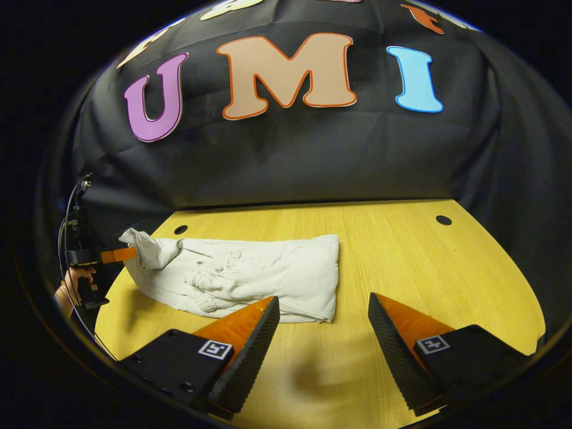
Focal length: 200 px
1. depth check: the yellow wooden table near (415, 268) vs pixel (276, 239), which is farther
pixel (276, 239)
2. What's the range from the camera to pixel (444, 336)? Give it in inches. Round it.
2 in
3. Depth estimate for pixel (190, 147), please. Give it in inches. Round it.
20 in
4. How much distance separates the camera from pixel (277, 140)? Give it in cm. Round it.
51 cm
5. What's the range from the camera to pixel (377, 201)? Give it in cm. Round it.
60 cm
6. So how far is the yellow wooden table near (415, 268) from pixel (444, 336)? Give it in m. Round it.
0.35 m
